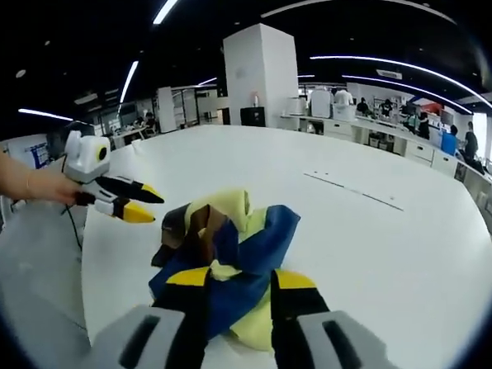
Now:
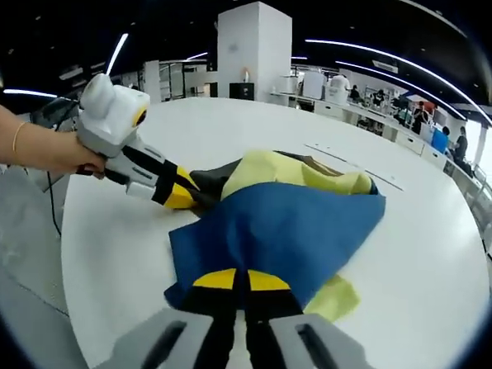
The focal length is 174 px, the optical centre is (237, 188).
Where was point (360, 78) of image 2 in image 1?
[367, 90]
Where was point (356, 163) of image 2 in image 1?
[354, 188]
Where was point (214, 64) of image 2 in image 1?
[224, 90]
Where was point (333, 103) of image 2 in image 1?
[341, 120]
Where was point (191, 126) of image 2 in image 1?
[198, 159]
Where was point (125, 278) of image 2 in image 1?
[132, 295]
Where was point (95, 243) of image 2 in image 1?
[110, 267]
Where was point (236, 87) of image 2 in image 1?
[247, 113]
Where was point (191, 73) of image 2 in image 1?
[204, 98]
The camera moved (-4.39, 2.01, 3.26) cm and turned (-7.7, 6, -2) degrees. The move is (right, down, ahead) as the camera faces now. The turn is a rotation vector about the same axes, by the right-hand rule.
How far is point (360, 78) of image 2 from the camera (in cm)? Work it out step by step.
Same point in image 1: (367, 90)
Lens distortion: too large to triangulate
Depth ~ 416.1 cm
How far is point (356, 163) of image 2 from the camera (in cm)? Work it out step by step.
Same point in image 1: (354, 188)
Lens distortion: too large to triangulate
Depth ~ 35.9 cm
